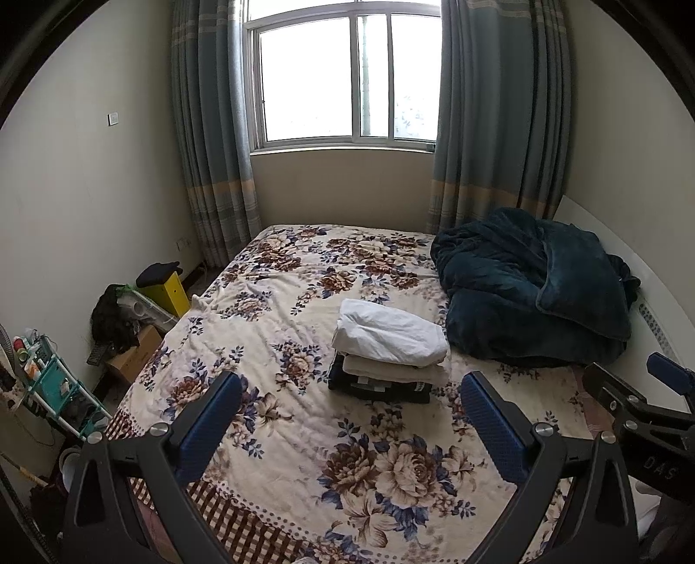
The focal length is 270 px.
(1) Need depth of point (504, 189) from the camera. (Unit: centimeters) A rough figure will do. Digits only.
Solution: 99
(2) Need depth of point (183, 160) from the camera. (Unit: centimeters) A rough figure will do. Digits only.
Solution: 116
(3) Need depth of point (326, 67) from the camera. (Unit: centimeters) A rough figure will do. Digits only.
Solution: 95
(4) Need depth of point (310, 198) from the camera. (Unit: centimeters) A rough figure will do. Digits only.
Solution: 130
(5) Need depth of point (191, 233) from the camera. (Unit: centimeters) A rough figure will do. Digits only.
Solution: 146
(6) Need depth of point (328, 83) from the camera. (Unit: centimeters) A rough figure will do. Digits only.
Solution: 100
